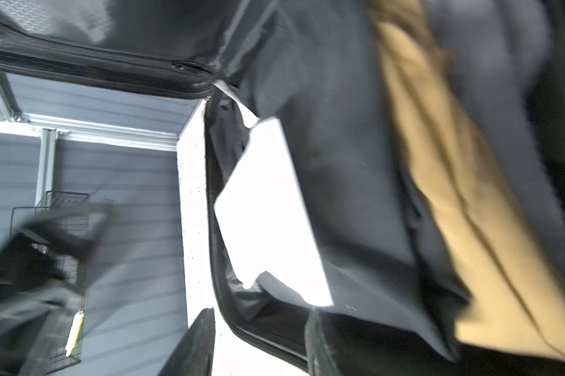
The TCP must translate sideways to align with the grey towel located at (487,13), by 0.12 metres to the right.
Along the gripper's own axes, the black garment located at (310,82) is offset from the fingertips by 0.04 metres to the right, 0.07 metres up and 0.11 metres forward.
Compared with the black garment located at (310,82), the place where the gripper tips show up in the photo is lower.
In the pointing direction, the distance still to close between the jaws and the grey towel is 0.09 metres.
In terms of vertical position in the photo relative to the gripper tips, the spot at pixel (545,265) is further up.
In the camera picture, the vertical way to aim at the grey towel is up.
